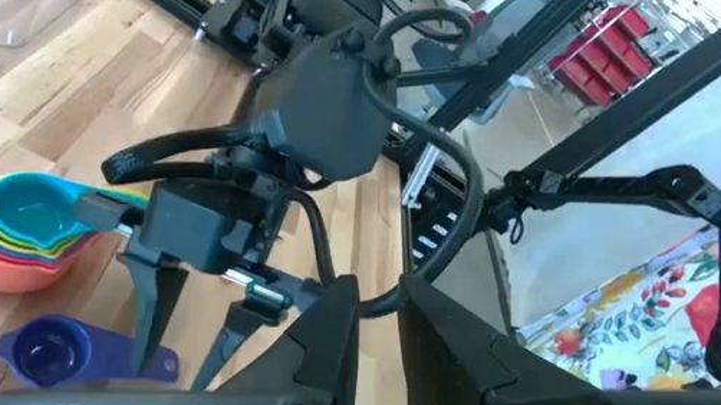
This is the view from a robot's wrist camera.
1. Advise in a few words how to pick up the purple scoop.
Grip it by the handle
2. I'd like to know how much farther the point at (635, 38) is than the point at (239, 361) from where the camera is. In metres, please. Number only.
4.29
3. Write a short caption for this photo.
Robot arm over a wooden table
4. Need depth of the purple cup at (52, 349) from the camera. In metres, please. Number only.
0.33
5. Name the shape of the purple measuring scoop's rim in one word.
Round
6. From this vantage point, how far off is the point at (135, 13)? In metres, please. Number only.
0.65
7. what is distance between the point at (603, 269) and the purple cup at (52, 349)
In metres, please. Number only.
2.44
